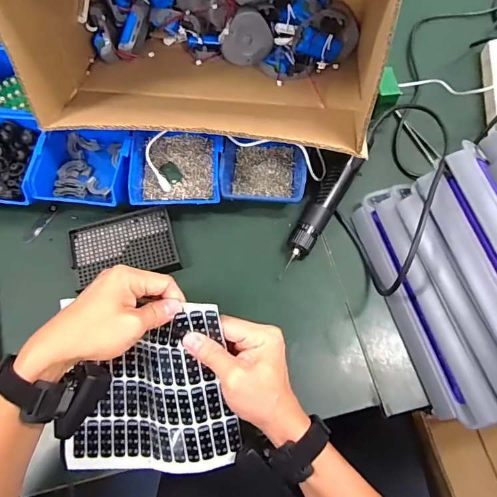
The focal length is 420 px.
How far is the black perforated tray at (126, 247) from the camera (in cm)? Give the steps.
Edges: (71, 261), (174, 236)
Physical span ≈ 13.9 cm
Span in pixels = √((174 − 71)² + (261 − 236)²) = 106 px
Distance from the camera = focal length × physical span / span in pixels = 420 × 13.9 / 106 = 55.1 cm
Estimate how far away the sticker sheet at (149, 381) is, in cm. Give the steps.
Edges: (63, 441), (241, 440)
Physical span ≈ 19.0 cm
Span in pixels = √((241 − 63)² + (441 − 440)²) = 178 px
Distance from the camera = focal length × physical span / span in pixels = 420 × 19.0 / 178 = 44.8 cm
